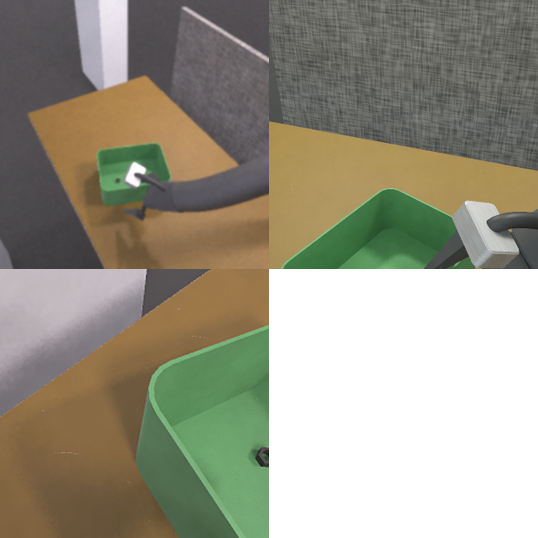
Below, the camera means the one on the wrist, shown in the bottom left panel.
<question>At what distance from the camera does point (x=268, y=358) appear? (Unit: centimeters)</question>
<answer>20.9 cm</answer>
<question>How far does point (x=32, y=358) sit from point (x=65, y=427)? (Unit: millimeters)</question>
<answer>548 mm</answer>
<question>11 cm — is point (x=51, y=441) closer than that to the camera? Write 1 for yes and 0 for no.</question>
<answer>0</answer>
